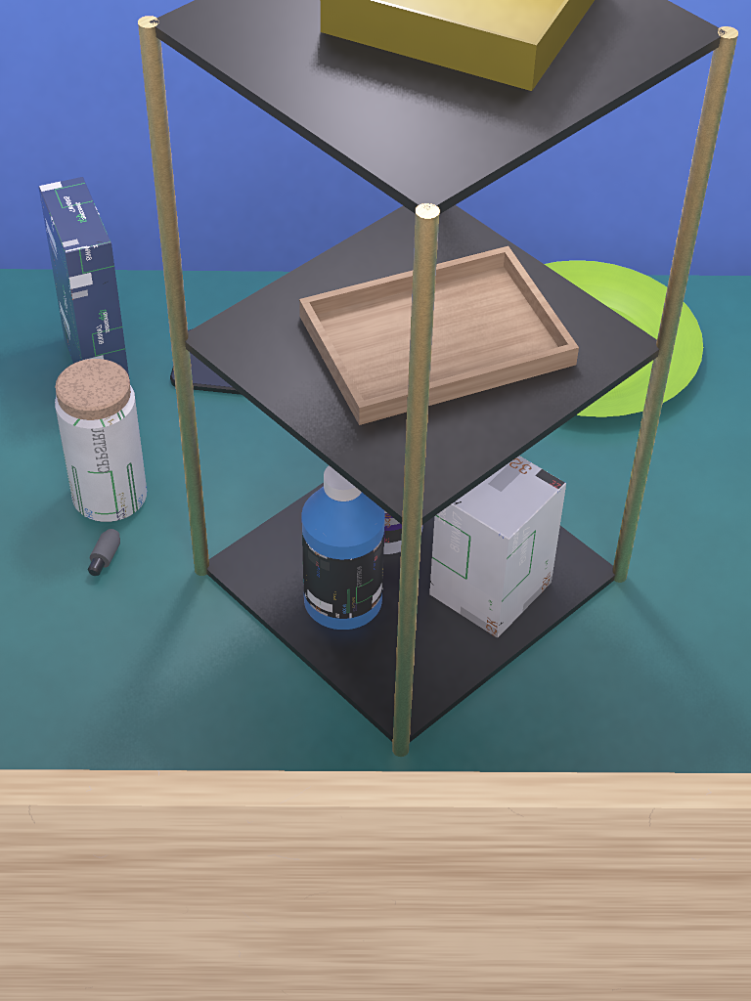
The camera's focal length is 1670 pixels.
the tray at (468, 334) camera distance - 1.22 m
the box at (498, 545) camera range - 1.28 m
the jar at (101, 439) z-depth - 1.37 m
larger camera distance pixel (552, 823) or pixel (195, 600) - Pixel (195, 600)
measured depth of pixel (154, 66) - 1.04 m
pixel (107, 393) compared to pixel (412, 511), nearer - Pixel (412, 511)
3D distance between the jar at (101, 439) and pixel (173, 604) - 0.15 m
